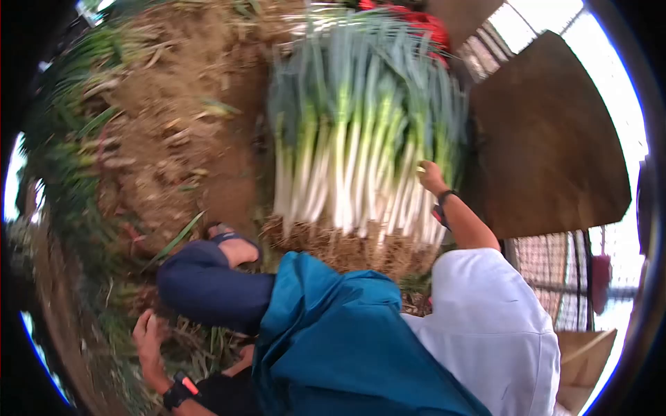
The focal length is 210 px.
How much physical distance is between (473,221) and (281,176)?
63.3cm

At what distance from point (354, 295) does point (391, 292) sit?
9.2 centimetres

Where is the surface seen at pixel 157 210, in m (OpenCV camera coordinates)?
(-0.665, 0.014, 0.621)

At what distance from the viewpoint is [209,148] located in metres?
0.805

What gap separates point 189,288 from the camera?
13.64 inches

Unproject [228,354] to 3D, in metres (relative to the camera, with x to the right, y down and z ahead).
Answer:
(-0.425, 0.620, 0.656)

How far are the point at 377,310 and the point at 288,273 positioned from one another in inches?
8.41

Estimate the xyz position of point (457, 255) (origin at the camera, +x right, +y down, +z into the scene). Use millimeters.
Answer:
(203, 78, 290)

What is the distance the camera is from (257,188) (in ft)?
2.658

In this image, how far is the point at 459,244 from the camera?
0.380 meters

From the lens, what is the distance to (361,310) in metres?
0.278

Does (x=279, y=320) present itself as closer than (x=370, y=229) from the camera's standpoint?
Yes

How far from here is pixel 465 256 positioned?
27.8 cm

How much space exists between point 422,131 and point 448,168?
0.189m

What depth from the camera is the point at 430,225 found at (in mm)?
727

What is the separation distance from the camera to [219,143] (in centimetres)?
82.8

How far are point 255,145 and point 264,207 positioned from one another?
27.8cm

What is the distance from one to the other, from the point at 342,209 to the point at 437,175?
30.3 cm

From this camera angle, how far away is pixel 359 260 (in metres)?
0.708
